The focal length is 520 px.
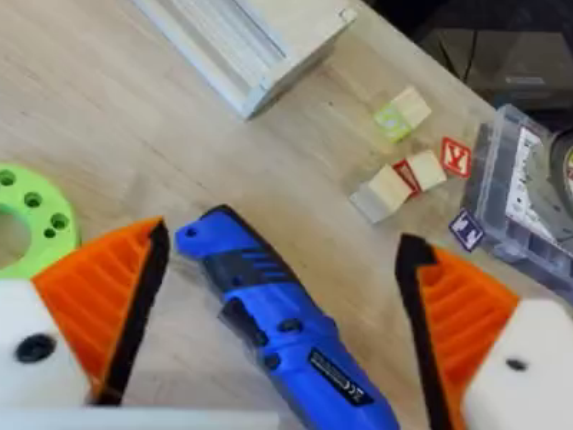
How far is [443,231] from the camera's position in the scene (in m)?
0.434

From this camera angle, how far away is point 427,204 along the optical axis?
0.449m

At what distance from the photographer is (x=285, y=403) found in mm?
345

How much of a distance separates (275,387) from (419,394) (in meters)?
0.116

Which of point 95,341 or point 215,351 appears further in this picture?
point 215,351

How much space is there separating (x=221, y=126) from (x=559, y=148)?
28.5cm

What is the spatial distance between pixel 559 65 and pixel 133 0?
6.237ft

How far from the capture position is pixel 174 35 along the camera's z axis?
0.386m

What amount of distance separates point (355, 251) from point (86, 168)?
0.668 feet

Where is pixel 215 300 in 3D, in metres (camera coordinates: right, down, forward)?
(-0.047, 0.056, 0.346)

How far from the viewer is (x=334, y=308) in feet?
1.253

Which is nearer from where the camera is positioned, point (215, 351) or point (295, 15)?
point (215, 351)

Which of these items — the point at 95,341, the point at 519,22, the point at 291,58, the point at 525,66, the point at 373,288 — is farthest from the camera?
the point at 519,22

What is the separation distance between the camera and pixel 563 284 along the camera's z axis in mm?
455

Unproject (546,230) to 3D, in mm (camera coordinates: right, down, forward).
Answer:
(219, 13, 448)

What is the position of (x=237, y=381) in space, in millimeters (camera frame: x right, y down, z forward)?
(-32, 107, 336)

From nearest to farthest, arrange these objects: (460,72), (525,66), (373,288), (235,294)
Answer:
(235,294), (373,288), (460,72), (525,66)

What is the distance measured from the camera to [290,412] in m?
0.345

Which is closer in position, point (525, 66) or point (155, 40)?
point (155, 40)

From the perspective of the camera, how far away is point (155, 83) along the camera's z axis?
1.229 ft

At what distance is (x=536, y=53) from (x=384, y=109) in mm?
1708

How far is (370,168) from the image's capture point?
0.435m

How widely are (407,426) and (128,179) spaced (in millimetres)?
262
